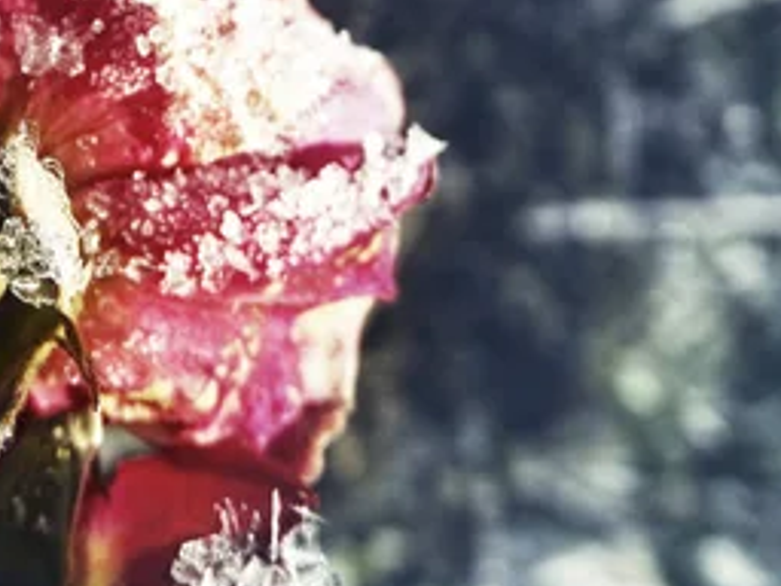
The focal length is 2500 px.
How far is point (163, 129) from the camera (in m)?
0.173
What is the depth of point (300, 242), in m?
0.173
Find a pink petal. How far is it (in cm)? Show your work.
Position in the image: (218, 370)
Edges: (53, 361), (352, 386)
Size in pixels = √((352 − 53)² + (386 − 361)²) = 300 px
Actual size ≈ 2.2 cm
Distance from the camera = focal length × actual size / size in pixels = 2500 × 2.2 / 300 = 18.3 cm
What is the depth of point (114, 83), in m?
0.171
